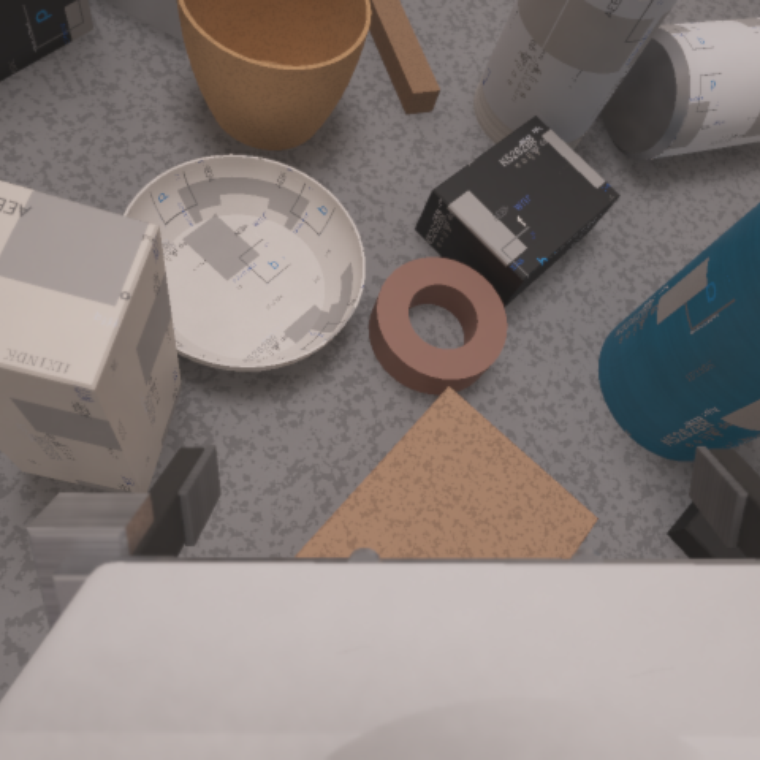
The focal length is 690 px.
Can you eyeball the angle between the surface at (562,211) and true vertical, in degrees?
90
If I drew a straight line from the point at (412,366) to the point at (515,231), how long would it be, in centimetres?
8.0
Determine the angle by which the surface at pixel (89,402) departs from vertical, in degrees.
0
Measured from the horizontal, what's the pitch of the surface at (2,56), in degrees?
90
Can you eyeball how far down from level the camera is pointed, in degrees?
65
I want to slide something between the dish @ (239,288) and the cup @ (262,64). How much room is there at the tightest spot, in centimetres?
1.8
